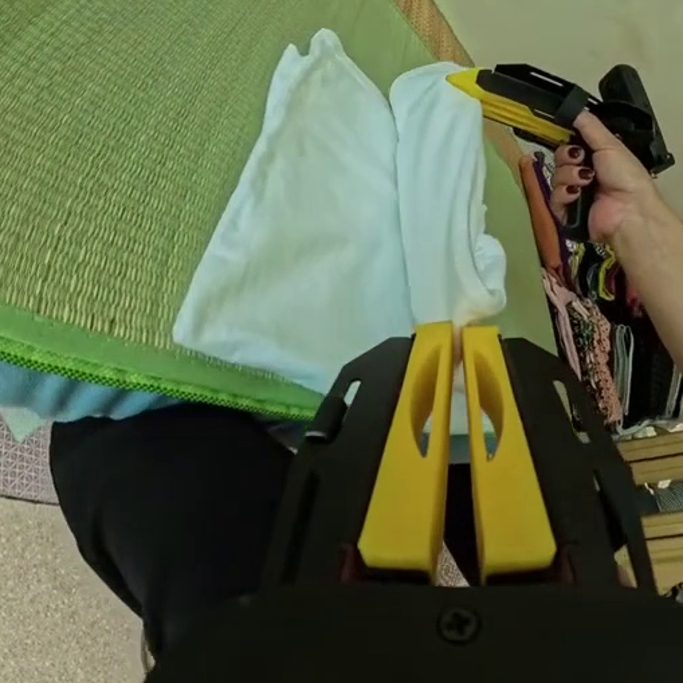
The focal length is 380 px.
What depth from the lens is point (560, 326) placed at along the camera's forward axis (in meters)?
1.22

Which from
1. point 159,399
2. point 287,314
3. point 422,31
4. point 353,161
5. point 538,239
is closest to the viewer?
point 159,399

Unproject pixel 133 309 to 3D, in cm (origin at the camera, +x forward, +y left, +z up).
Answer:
(24.6, 14.4, 2.1)

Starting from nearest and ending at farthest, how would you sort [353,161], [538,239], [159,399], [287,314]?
1. [159,399]
2. [287,314]
3. [353,161]
4. [538,239]

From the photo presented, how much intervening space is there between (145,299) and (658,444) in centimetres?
250.7

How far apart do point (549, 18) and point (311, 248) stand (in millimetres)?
1392

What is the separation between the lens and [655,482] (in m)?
1.61

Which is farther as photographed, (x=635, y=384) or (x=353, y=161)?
(x=635, y=384)

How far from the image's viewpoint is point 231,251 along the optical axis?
31.0cm

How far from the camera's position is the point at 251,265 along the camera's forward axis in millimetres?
316

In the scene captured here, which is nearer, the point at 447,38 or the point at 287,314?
the point at 287,314

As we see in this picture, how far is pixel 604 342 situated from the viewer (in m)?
1.18

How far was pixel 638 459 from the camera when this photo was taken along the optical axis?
5.605 feet

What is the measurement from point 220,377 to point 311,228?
0.18 m

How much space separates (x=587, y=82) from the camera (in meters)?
1.10

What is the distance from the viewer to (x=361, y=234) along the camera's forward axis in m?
0.44

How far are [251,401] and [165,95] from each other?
28.1cm

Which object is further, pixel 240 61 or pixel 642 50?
pixel 642 50

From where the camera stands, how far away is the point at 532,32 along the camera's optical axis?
98.4cm

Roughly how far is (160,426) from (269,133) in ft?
0.96

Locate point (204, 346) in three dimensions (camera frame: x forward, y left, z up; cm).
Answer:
(27.1, 10.0, -0.4)

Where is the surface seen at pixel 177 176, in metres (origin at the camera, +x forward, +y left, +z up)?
(0.293, 0.144, 0.133)

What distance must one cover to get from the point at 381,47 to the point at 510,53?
2.883 feet
